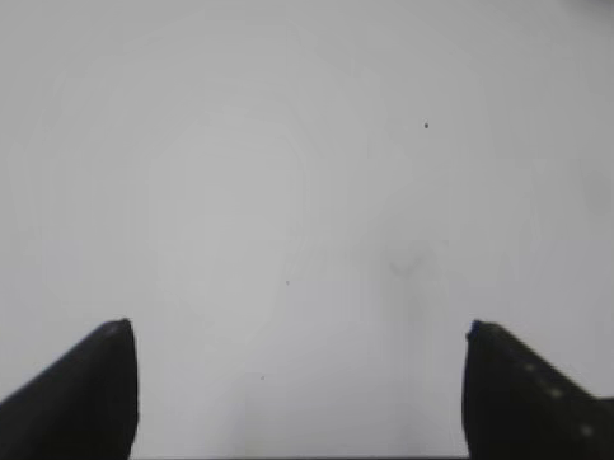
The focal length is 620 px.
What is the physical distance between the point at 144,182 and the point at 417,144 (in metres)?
0.149

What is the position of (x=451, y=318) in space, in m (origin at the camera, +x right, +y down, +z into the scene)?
(0.071, 0.043, 0.313)

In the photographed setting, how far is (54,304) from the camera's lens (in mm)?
309

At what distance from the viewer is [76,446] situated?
0.092 meters

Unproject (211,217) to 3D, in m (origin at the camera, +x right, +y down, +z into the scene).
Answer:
(-0.050, -0.006, 0.324)

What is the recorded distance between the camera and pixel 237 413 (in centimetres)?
29.7

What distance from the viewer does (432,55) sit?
35.6cm

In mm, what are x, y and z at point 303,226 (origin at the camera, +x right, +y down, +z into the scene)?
(-2, -2, 324)

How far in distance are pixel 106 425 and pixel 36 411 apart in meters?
0.020

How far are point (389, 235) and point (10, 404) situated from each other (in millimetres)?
252

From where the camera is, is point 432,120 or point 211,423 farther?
point 432,120

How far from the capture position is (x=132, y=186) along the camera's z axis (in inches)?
12.91

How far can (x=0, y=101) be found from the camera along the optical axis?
0.339 m

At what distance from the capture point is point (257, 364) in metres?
0.303

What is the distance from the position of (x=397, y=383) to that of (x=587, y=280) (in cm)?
11.1

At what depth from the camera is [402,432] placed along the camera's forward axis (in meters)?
0.297

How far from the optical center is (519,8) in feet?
1.203

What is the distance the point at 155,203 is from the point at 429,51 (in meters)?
0.177

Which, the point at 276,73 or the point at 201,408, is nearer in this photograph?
the point at 201,408

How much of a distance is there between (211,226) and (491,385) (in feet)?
0.764
